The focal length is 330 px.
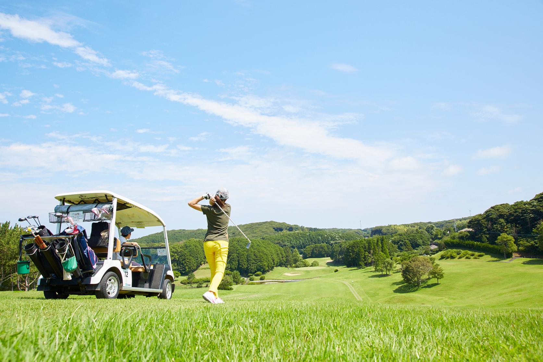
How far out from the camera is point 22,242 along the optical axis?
8.67 m

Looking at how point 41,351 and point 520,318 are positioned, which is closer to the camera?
point 41,351

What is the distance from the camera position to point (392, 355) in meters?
2.11

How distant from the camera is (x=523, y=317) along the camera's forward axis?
15.1ft

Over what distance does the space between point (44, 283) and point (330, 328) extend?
9272 millimetres

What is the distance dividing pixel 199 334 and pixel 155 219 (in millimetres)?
10659

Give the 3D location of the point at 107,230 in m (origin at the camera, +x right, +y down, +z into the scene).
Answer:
(-4.86, 1.47, 9.90)

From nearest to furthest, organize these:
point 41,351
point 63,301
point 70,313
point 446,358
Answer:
point 41,351 < point 446,358 < point 70,313 < point 63,301

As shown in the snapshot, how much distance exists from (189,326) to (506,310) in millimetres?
8240

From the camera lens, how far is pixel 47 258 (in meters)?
8.42

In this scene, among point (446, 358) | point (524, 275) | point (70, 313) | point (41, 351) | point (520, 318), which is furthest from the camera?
point (524, 275)

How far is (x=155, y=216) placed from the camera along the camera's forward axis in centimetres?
1216

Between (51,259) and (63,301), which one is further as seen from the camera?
(51,259)

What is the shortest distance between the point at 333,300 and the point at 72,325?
1246cm

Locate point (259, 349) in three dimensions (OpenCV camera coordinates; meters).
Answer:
(-0.08, 1.10, 2.18)

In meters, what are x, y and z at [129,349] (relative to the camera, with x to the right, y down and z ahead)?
(-0.83, 0.99, 1.96)

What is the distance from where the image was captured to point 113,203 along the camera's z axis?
32.5ft

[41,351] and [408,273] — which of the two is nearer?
[41,351]

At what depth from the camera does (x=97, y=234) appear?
993cm

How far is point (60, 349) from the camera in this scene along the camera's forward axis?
177 cm

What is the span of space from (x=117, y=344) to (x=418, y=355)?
1854 mm

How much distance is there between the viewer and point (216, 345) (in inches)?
88.2

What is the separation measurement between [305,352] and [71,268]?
8.27m
